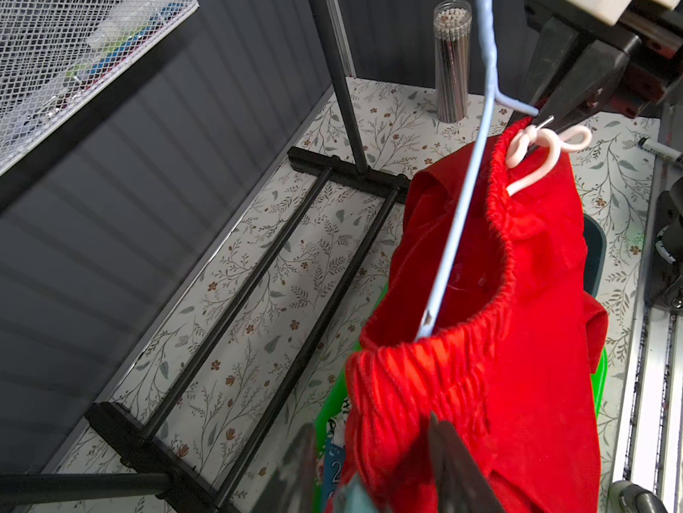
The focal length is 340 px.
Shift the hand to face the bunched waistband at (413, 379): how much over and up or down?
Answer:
1.1 cm to the right and 1.8 cm up
